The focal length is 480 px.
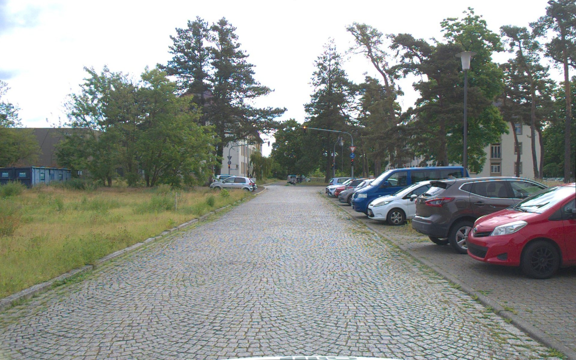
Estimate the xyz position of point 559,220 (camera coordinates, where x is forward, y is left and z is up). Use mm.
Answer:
(7783, -4281, -669)

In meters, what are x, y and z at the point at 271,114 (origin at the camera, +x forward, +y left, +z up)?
(63.67, 2.78, 7.87)

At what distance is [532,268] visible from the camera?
7688 millimetres

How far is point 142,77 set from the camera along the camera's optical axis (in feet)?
131

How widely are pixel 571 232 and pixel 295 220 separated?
1065 centimetres

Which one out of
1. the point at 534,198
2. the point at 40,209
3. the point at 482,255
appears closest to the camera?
the point at 482,255

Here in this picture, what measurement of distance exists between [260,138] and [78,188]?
86.0 ft

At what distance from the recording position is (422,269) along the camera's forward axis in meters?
8.71

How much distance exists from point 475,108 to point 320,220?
3207cm

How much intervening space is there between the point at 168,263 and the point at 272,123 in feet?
174

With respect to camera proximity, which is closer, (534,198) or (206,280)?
(206,280)

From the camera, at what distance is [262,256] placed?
369 inches

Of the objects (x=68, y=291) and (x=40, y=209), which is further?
(x=40, y=209)

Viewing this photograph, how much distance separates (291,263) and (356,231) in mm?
6206

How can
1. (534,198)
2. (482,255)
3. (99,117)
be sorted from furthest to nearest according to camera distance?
(99,117)
(534,198)
(482,255)

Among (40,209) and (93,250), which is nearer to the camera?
(93,250)

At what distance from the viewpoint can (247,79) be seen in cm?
6212

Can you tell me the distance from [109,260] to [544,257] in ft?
25.1

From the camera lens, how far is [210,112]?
192 feet

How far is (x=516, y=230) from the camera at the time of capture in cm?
788

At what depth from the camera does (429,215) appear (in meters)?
10.7

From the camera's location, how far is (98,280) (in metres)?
7.51

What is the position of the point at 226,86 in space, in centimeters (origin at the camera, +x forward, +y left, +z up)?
(5695, 778, 1017)
